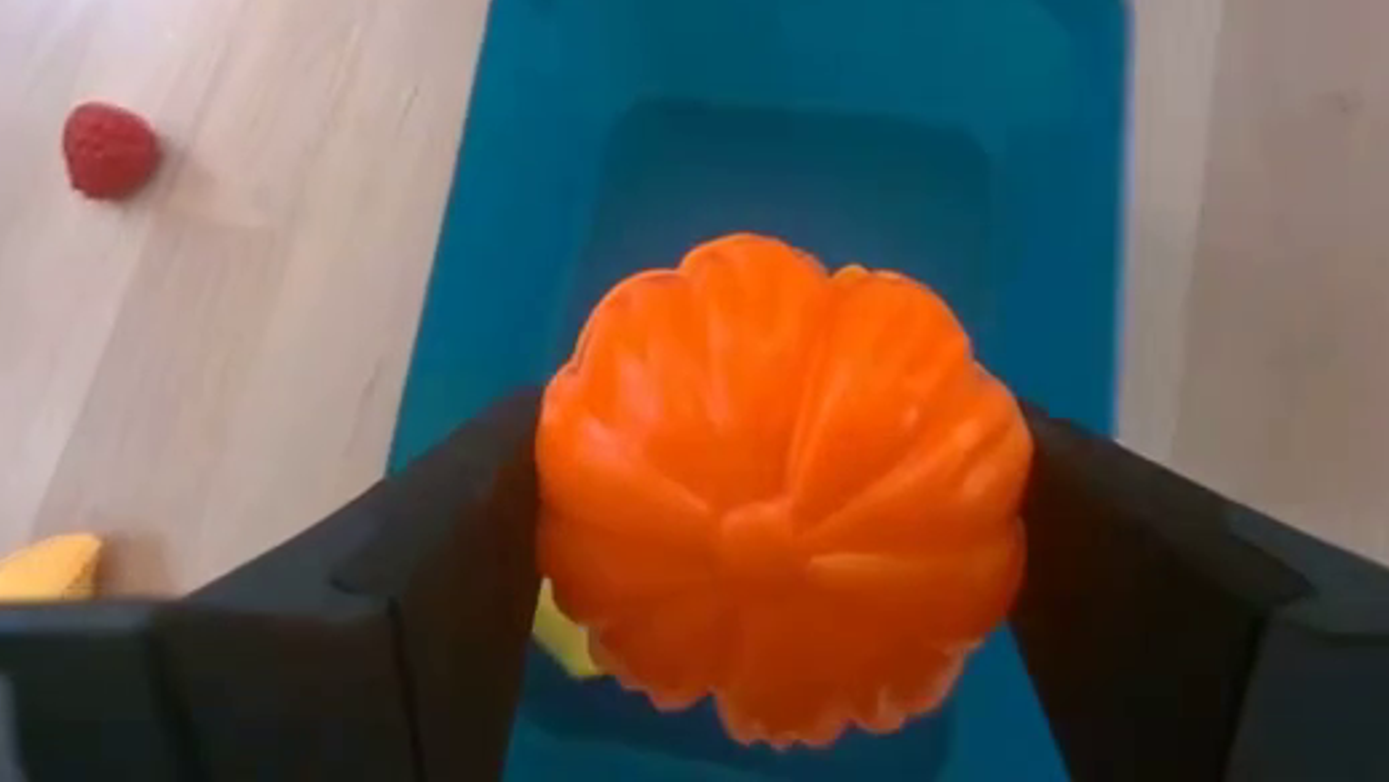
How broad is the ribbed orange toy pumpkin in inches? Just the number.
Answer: 1.9
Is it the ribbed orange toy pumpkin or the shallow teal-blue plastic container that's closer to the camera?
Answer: ribbed orange toy pumpkin
